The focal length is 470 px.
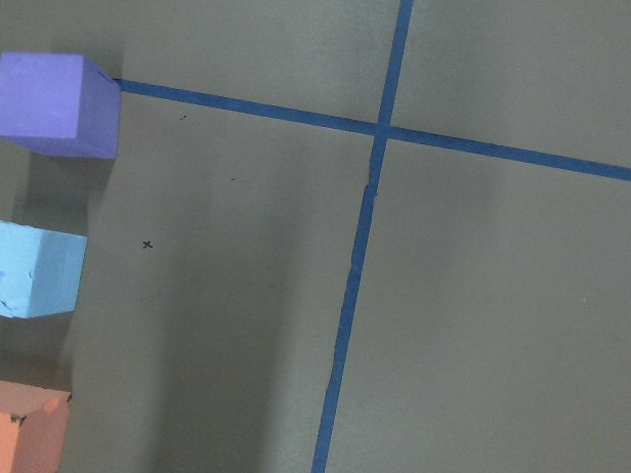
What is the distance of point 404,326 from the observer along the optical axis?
1.209 ft

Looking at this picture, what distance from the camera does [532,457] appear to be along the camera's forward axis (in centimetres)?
36.0

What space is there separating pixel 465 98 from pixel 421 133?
45mm

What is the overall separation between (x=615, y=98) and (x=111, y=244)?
1.374ft

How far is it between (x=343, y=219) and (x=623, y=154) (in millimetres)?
228

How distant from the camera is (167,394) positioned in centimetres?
37.0

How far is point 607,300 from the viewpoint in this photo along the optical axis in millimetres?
365

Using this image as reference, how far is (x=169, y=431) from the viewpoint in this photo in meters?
0.368

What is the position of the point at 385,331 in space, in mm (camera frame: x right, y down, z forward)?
(55, 74, 369)

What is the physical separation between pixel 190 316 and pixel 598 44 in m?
0.393

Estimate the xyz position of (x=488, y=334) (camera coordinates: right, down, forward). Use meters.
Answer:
(0.134, 0.076, 0.366)

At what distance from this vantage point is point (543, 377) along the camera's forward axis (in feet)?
1.191

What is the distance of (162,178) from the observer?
38.1 cm

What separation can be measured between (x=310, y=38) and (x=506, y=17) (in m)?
0.160

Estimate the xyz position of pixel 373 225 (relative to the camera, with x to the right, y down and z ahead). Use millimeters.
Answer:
(46, -9, 374)

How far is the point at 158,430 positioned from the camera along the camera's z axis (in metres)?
0.368

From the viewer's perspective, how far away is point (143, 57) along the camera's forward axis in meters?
0.387

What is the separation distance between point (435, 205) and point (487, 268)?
0.063 metres
